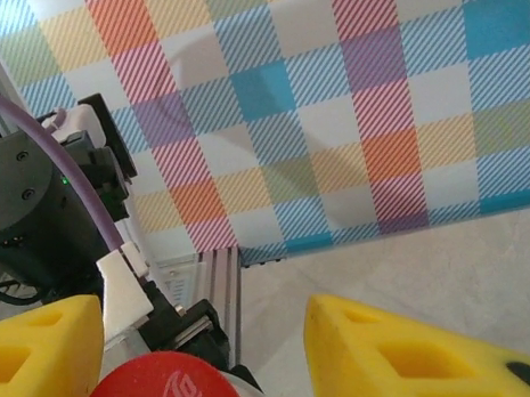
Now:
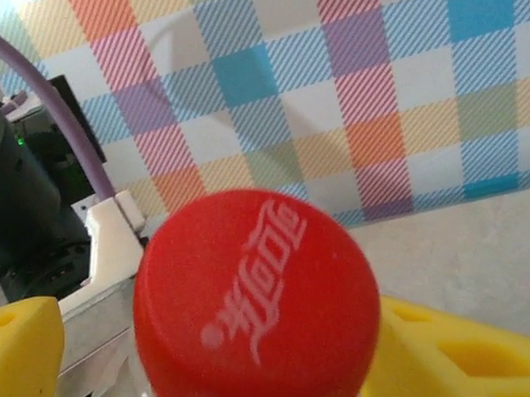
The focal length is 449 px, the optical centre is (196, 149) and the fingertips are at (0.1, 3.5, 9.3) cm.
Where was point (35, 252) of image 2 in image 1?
[74, 275]
